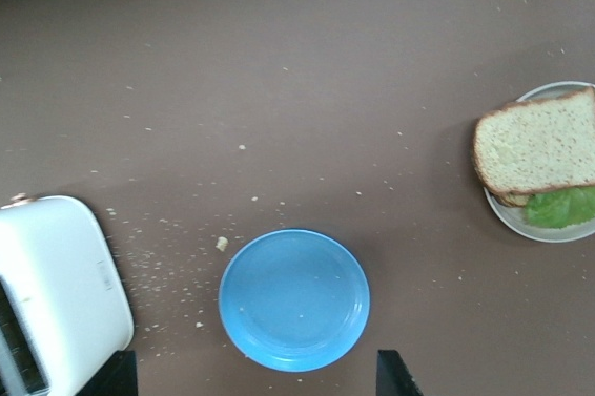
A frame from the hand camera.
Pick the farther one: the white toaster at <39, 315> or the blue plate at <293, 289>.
The blue plate.
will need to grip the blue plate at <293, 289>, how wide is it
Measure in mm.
Around 196 millimetres.
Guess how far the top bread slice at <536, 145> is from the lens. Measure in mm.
Around 468 millimetres.
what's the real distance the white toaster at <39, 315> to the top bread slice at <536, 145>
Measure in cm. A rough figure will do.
Around 57 centimetres.
